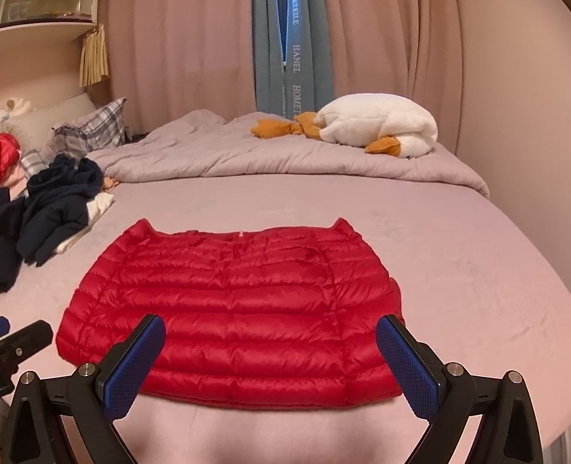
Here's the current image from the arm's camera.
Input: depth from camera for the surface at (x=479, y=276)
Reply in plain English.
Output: That's 368 millimeters.
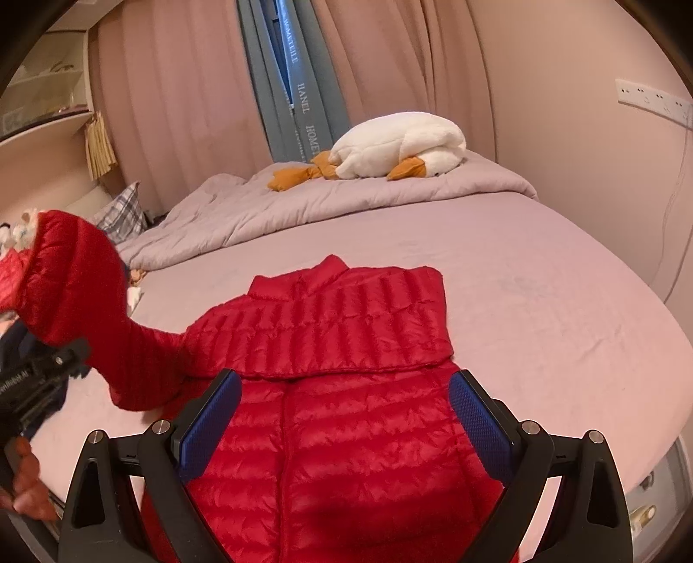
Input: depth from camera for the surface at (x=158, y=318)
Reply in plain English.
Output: That's 546 millimeters.
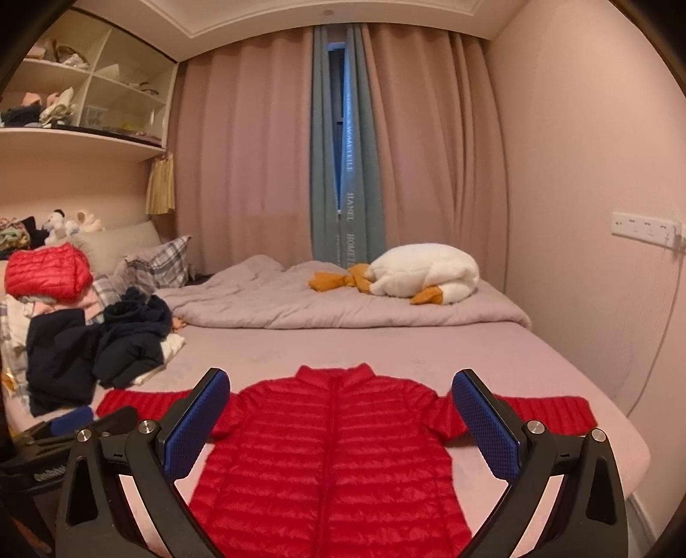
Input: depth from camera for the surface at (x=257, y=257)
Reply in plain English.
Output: That's 1631 millimeters.
